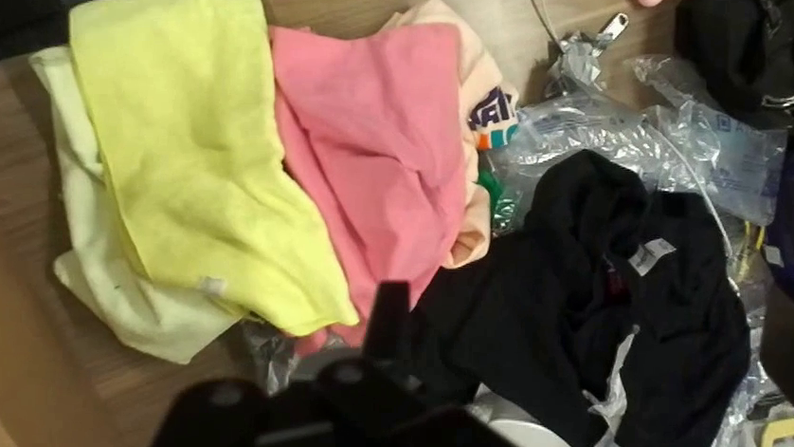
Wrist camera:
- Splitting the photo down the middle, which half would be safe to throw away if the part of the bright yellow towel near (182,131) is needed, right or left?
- Right
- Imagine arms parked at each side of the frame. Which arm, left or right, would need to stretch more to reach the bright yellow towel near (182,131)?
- Right
